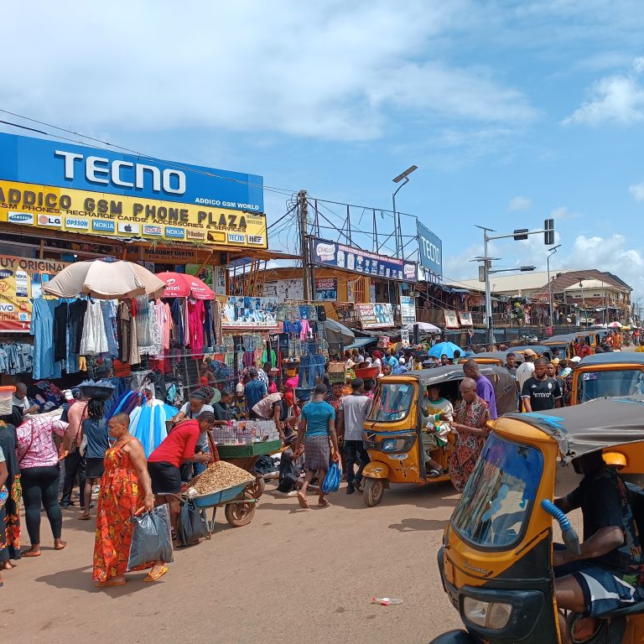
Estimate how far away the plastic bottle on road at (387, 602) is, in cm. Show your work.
Opposite edges: (370, 601), (403, 601)
Physical size ≈ 26.5 cm
Size in the image = 403 − 370 = 33 px
Focal length ≈ 630 px
Depth = focal length × physical size ÷ size in the image = 630 × 26.5 ÷ 33 = 505.9 cm
